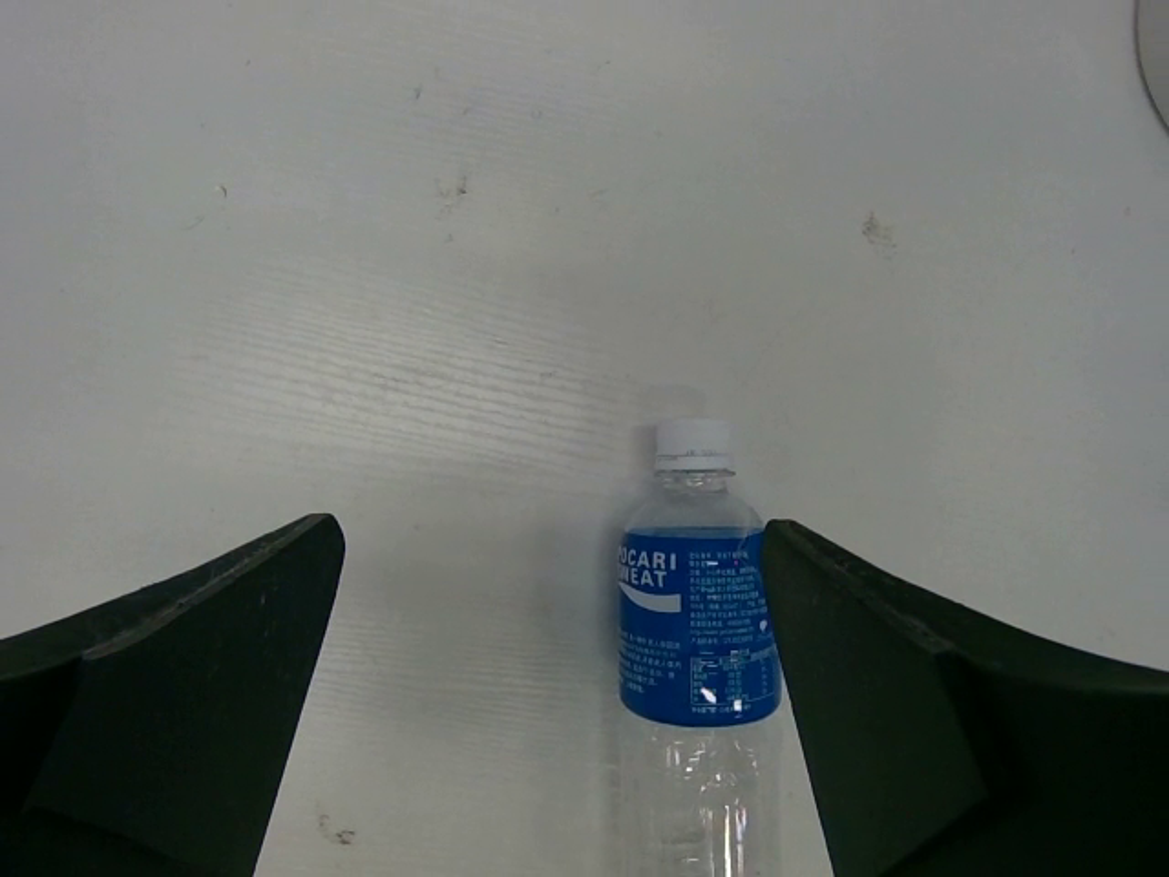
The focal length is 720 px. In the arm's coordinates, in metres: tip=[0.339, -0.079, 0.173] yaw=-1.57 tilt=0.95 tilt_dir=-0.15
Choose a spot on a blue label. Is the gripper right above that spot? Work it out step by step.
Blue label: pixel (700, 658)
Where the gripper would land: (492, 508)
Error right in the image ≈ 0.069 m
Error up in the image ≈ -0.052 m
Image right, in the arm's axes = (cos(yaw), sin(yaw)) = (cos(-1.57), sin(-1.57)) = (0.001, -1.000)
Image up, in the arm's axes = (-sin(yaw), cos(yaw)) = (1.000, 0.001)
Move = error right * image right + error up * image up = 0.069 * (0.001, -1.000) + (-0.052) * (1.000, 0.001) = (-0.052, -0.069) m
Goal = tip + move = (0.339, -0.079) + (-0.052, -0.069) = (0.287, -0.148) m
Length of the move = sqrt((-0.052)^2 + (-0.069)^2) = 0.086 m
Lined up (within 0.02 m)? 0.086 >= 0.02, so no
